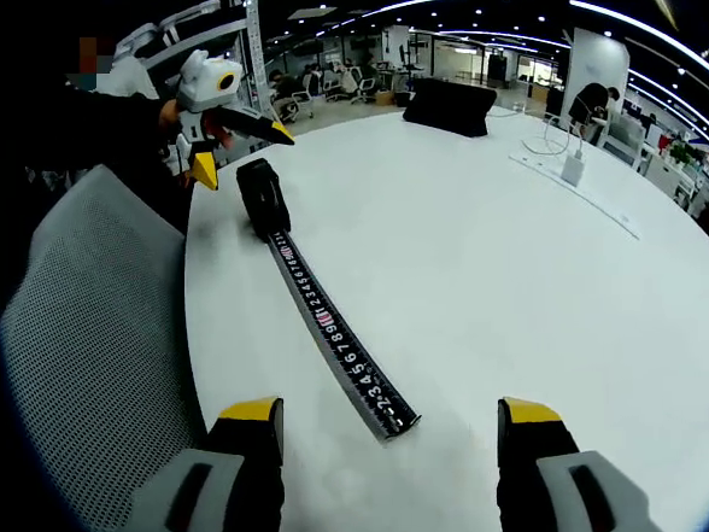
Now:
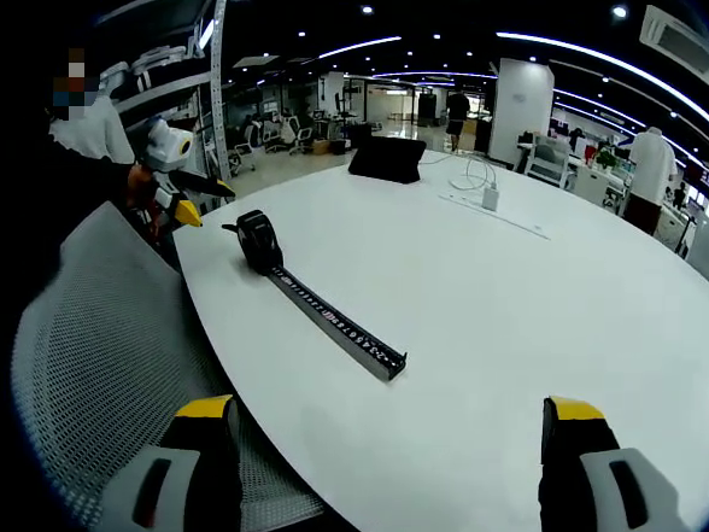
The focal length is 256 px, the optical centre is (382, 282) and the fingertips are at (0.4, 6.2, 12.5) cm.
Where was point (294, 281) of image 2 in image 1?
[297, 253]
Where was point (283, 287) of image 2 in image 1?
[282, 261]
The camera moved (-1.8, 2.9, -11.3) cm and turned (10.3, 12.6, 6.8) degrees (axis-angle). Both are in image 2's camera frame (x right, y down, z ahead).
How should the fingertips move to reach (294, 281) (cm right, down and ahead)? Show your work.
Match in image 1: (297, 253)
Lens distortion: small
With the camera's turn undone = (297, 253) rotated by (-10.3, -12.6, -6.8) degrees = (228, 314)
Shift in x = 228 − 294 = -66 px
Pixels from centre = 228 − 382 = -154 px
Depth = (focal length × move right − pixels from centre × move ahead) ÷ shift = (256 × (-1.8) − (-154) × (-11.3)) ÷ (-66) = (-460.8 − 1740.2) ÷ (-66) = -2201 ÷ (-66) = 33.3 cm
Right of the camera ≈ -11.9 cm
Down from the camera ≈ -0.1 cm
Offset = (right, down, depth) − fingertips = (-11.9, -0.1, 33.3) − (0.4, 6.2, 12.5) = (-12.3, -6.3, 20.8) cm
Would the fingertips close on that exact spot? no
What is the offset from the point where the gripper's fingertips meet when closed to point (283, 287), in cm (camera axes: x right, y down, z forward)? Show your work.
Match in image 1: (282, 261)
Lens distortion: small
With the camera's turn undone = (282, 261) rotated by (-10.3, -12.6, -6.8) degrees = (210, 325)
Shift in x = 210 − 283 = -73 px
Pixels from centre = 210 − 382 = -172 px
Depth = (focal length × move right − pixels from centre × move ahead) ÷ shift = (256 × (-1.8) − (-172) × (-11.3)) ÷ (-73) = (-460.8 − 1943.6) ÷ (-73) = -2404.4 ÷ (-73) = 32.9 cm
Right of the camera ≈ -13.4 cm
Down from the camera ≈ 0.8 cm
Offset = (right, down, depth) − fingertips = (-13.4, 0.8, 32.9) − (0.4, 6.2, 12.5) = (-13.8, -5.4, 20.4) cm
Would the fingertips close on that exact spot? no
